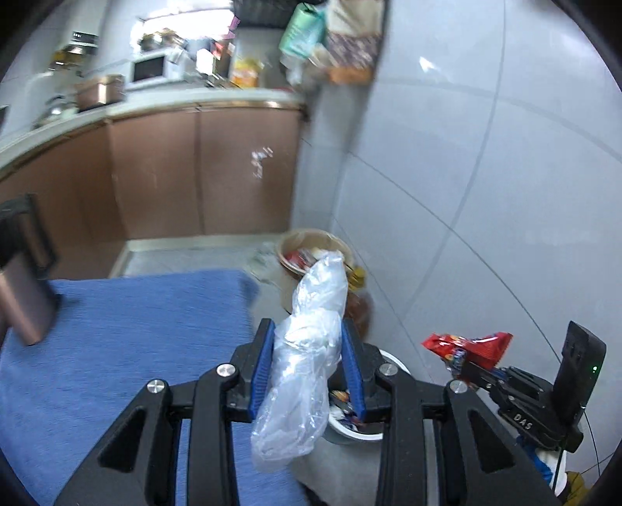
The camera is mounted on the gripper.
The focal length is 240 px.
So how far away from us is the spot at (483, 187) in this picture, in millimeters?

337

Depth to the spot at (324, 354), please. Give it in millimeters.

103

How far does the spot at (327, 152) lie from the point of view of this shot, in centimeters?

86.2

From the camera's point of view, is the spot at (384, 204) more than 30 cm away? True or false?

True

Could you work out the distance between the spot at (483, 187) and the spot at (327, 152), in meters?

0.649

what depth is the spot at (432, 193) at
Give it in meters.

0.474

